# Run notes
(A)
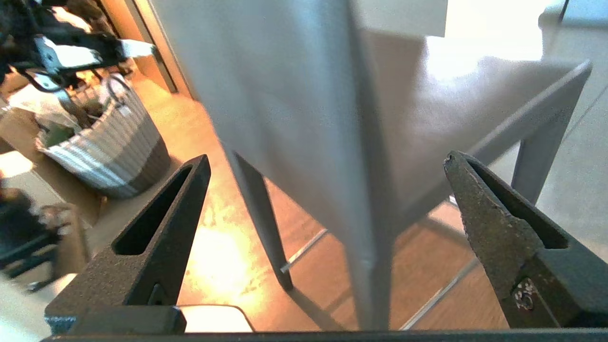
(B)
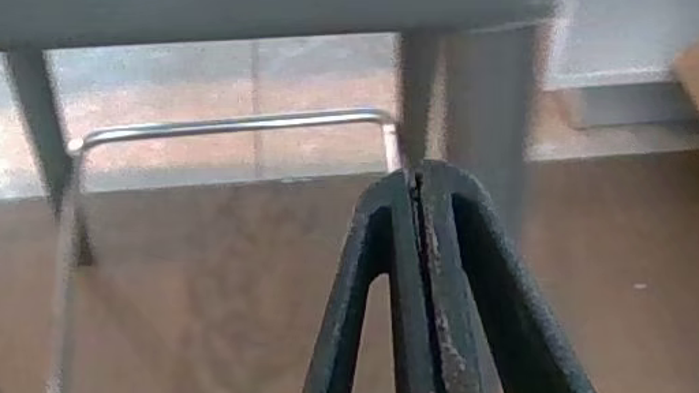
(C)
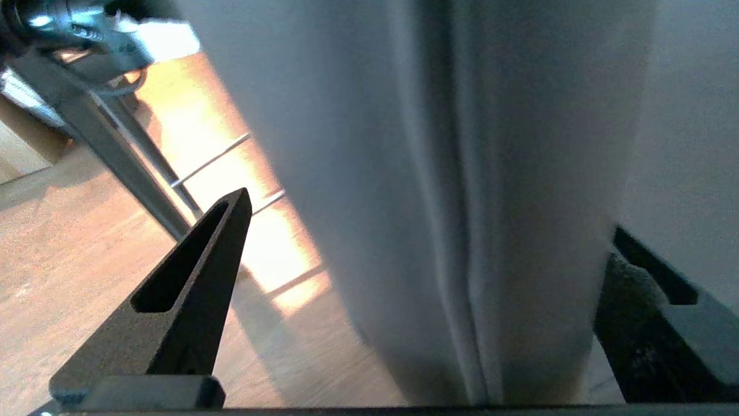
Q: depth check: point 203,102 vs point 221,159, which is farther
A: Point 203,102.
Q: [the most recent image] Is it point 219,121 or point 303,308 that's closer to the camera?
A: Point 303,308.
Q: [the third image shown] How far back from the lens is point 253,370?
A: Approx. 74.3cm.
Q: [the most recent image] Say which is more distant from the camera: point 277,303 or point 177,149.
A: Point 177,149.
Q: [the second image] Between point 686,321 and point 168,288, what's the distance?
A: Approx. 54.9cm.
